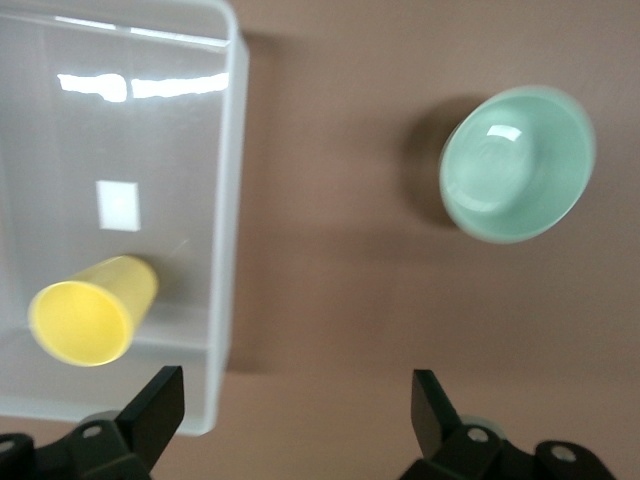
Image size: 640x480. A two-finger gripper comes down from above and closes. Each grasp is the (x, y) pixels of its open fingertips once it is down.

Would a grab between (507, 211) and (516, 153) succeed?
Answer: No

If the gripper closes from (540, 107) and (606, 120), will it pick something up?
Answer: No

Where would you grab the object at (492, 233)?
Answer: [[474, 240], [488, 206]]

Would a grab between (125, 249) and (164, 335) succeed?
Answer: No

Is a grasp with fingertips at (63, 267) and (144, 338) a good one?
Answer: Yes

